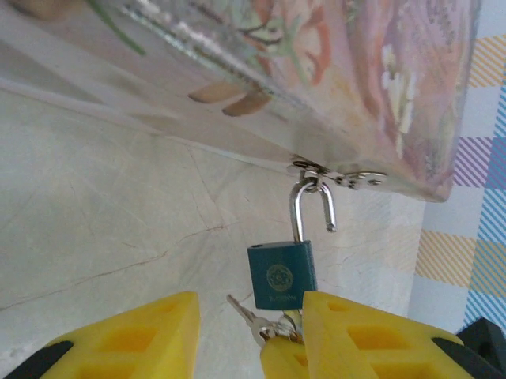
**Question:** Tell me the horizontal and vertical moves to align the end effector with the key seen at (264, 329).
A. right 0.2 inches, down 1.3 inches
B. right 0.2 inches, up 1.3 inches
**Answer:** A. right 0.2 inches, down 1.3 inches

**Question:** Please report the distance between the lens and the key seen at (264, 329).
A. 7.6 inches
B. 5.0 inches
C. 3.3 inches
D. 11.5 inches
**Answer:** B. 5.0 inches

**Question:** Does the padlock appear on the right-hand side relative to the gripper?
A. Yes
B. No
**Answer:** A. Yes

**Question:** What is the depth value of the padlock?
A. 4.6 inches
B. 9.2 inches
C. 2.3 inches
D. 1.1 inches
**Answer:** A. 4.6 inches

